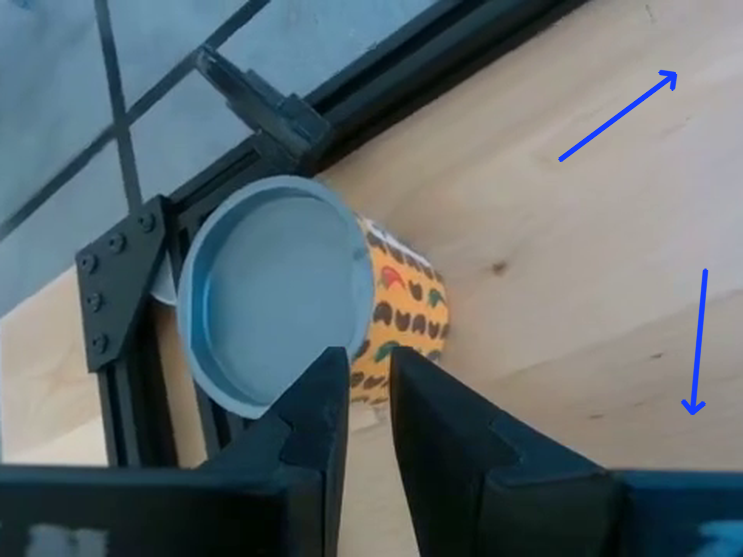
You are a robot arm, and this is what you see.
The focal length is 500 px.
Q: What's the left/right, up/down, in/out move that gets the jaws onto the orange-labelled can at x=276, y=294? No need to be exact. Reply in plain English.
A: 22mm left, 4mm up and 34mm forward to reach the orange-labelled can at x=276, y=294.
